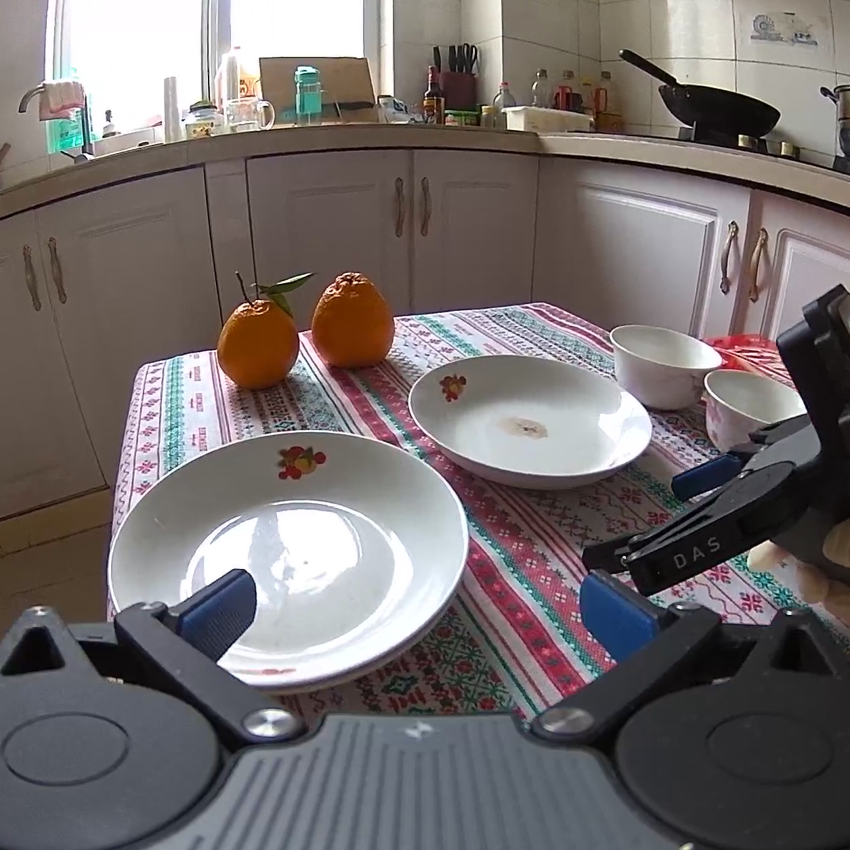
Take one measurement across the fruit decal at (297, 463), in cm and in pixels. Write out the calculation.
Actual size ~ 2.8 cm
Edge pixels: (278, 463), (323, 463)
Size in the image = 323 - 278 = 45 px
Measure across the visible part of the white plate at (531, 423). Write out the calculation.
Actual size ~ 17.3 cm
Edge pixels: (410, 406), (649, 439)
Size in the image = sqrt((649 - 410)**2 + (439 - 406)**2) = 241 px
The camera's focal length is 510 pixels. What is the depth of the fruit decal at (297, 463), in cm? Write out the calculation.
Distance from the camera = focal length * actual size / size in the image = 510 * 2.8 / 45 = 31.7 cm
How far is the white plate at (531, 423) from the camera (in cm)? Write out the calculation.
Distance from the camera = focal length * actual size / size in the image = 510 * 17.3 / 241 = 36.6 cm
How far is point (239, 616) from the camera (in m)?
0.118
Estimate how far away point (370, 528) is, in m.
0.286
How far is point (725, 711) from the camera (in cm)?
5.3
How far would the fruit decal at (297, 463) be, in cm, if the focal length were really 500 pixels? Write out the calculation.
Distance from the camera = focal length * actual size / size in the image = 500 * 2.8 / 45 = 31.1 cm
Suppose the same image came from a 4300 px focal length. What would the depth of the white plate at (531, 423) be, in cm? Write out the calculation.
Distance from the camera = focal length * actual size / size in the image = 4300 * 17.3 / 241 = 308.7 cm
